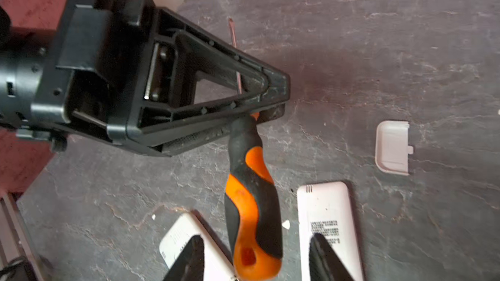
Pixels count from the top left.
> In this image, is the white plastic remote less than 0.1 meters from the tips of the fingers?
No.
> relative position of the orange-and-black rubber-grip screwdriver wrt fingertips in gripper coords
0.000 meters right, 0.005 meters up, 0.019 meters forward.
